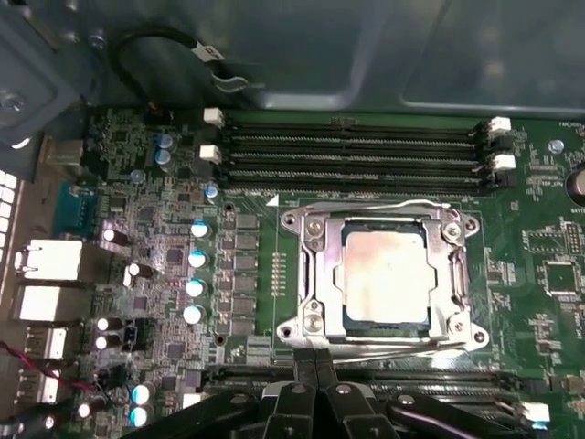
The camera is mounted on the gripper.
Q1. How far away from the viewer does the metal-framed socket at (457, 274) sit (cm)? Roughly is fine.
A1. 18 centimetres

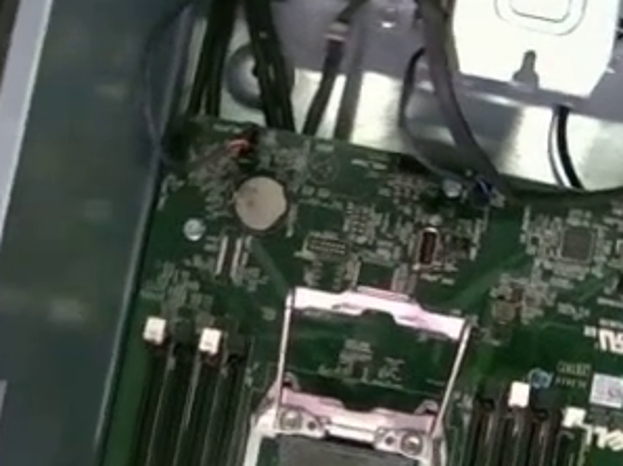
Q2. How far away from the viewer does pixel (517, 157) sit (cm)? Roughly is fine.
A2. 34 centimetres

